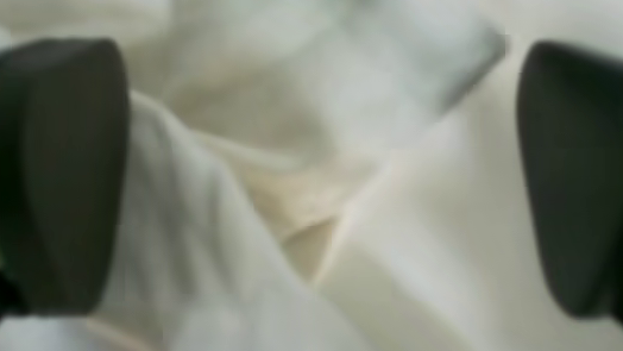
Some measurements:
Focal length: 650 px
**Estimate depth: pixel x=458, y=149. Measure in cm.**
Around 13.3 cm.

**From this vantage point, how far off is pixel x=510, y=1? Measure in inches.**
5.1 in.

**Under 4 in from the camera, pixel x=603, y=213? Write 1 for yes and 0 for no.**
1

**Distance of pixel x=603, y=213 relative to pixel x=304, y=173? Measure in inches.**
Somewhere around 2.6 in.

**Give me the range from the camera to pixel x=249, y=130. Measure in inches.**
5.0 in, roughly.

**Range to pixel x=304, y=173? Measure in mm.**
I'd say 132 mm.

